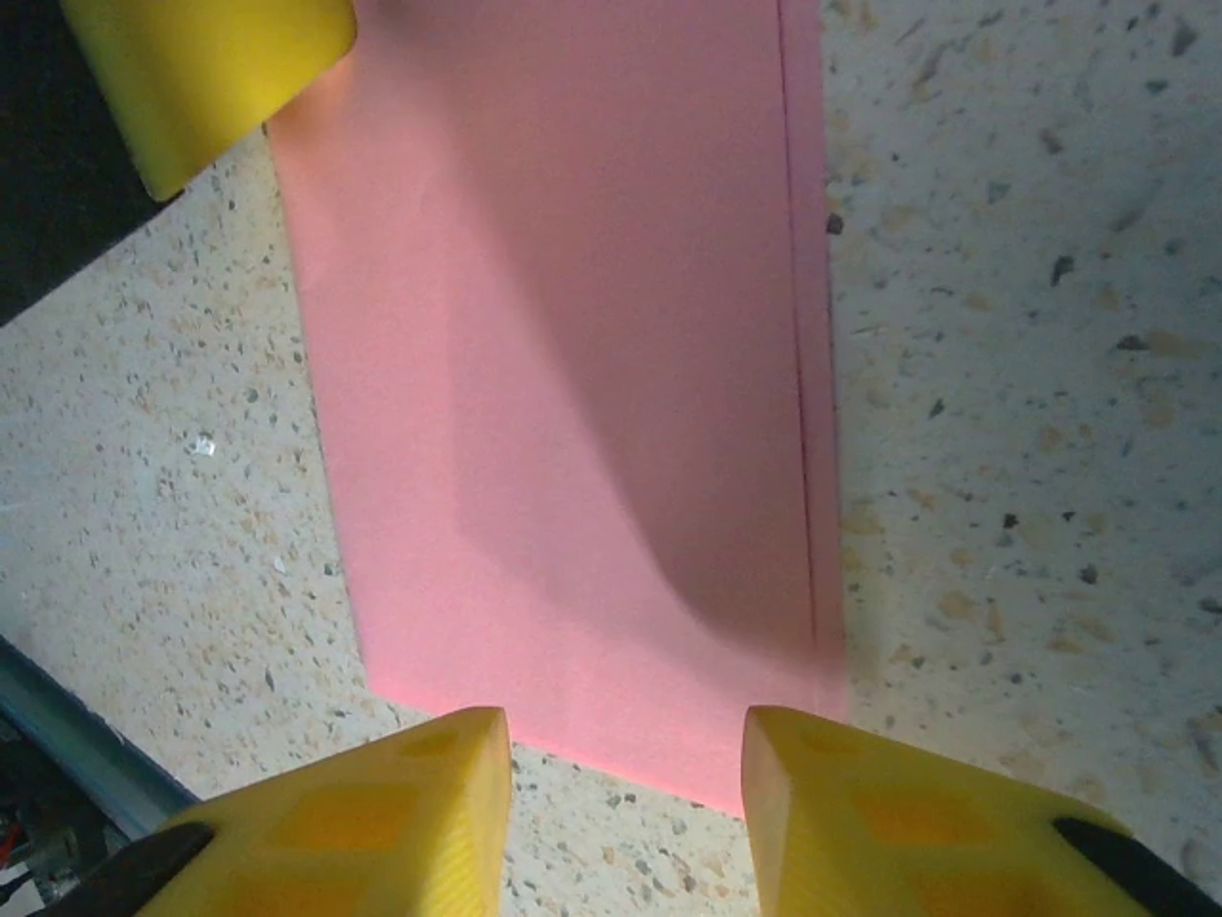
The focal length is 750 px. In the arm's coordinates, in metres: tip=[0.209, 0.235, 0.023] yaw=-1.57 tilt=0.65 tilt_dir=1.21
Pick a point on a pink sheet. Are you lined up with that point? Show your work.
Pink sheet: pixel (554, 201)
Spot straight below the gripper: (690, 688)
Gap right in the picture: about -0.021 m
Gap up in the picture: about 0.066 m
Picture right, in the arm's axes = (cos(yaw), sin(yaw)) = (cos(-1.57), sin(-1.57)) = (0.001, -1.000)
Picture up, in the arm's axes = (-sin(yaw), cos(yaw)) = (1.000, 0.001)
Move = gap right * picture right + gap up * picture up = -0.021 * (0.001, -1.000) + 0.066 * (1.000, 0.001) = (0.066, 0.021) m
Goal = tip + move = (0.209, 0.235) + (0.066, 0.021) = (0.275, 0.256) m
Distance to move = sqrt(0.066^2 + 0.021^2) = 0.069 m
Lined up (within 0.02 m)? 0.069 >= 0.02, so no
